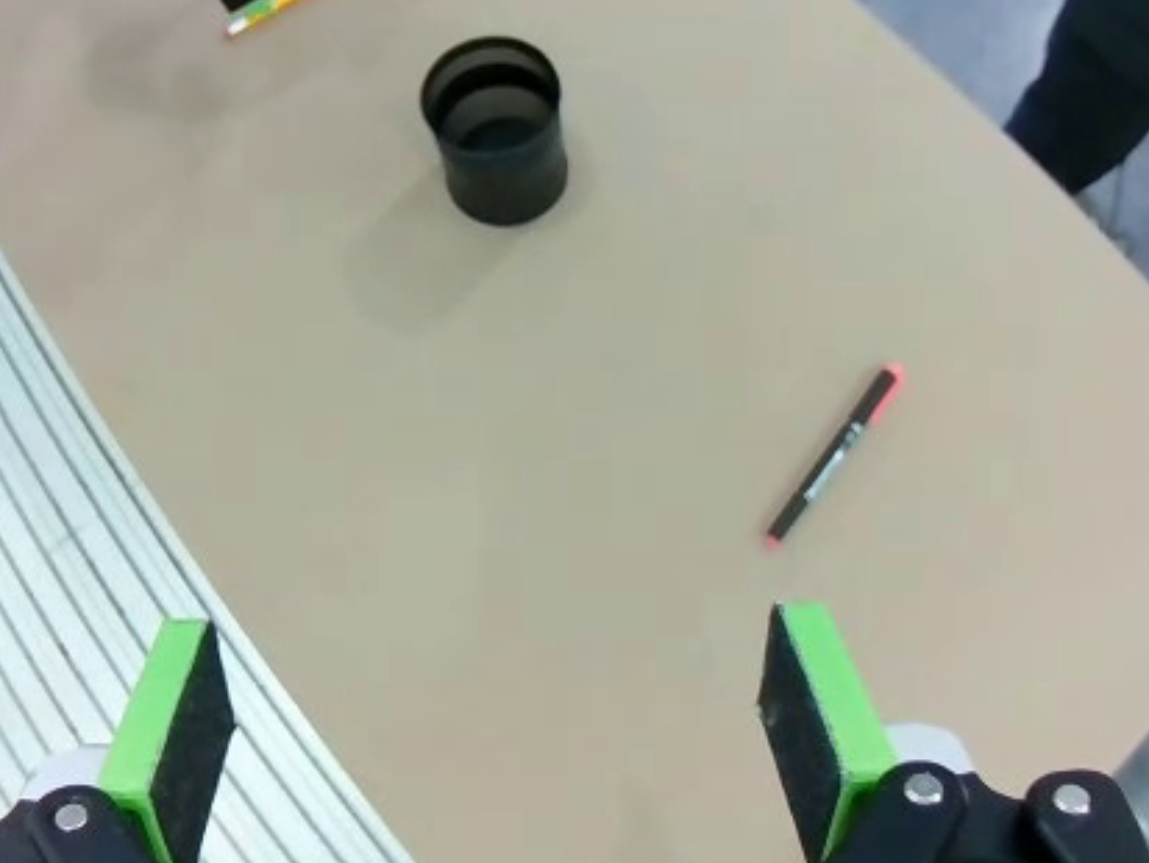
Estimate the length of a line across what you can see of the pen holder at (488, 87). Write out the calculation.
Real span ≈ 11.8 cm
Edge pixels: (486, 37), (501, 223)
Span in the image = √((501 - 486)² + (223 - 37)²) = 187 px
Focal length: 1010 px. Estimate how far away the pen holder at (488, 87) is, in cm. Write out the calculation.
Distance from the camera = focal length · real span / span in the image = 1010 · 11.8 / 187 = 63.7 cm
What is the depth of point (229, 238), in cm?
67.7
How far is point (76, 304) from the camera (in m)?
0.676
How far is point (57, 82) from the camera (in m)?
0.740
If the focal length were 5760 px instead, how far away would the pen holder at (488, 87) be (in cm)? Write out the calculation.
Distance from the camera = focal length · real span / span in the image = 5760 · 11.8 / 187 = 363.5 cm
